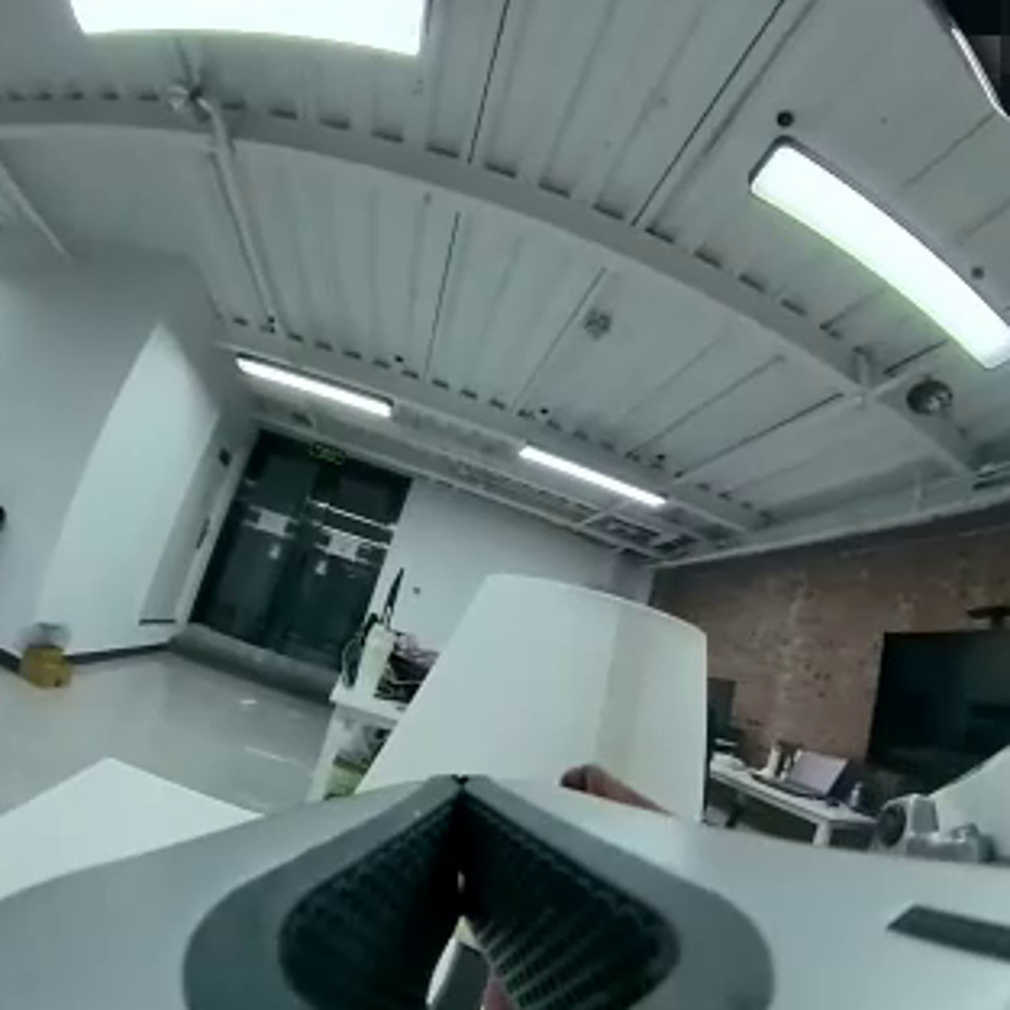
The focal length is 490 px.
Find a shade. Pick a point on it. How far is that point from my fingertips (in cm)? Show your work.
Where the fingertips would meet: pixel (482, 770), depth ≈ 11.0 cm
Shade: pixel (546, 692), depth ≈ 21.0 cm
Ahead = object depth − fingertip depth = 21.0 − 11.0 = 10.0 cm
Right of the fingertips ≈ 3.6 cm
Down from the fingertips ≈ 1.1 cm
Straight-line distance = √(ahead² + right² + down²) = √(10.0² + 3.6² + 1.1²) = 10.7 cm
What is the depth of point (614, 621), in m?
0.22
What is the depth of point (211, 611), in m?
4.13
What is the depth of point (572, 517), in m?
4.39
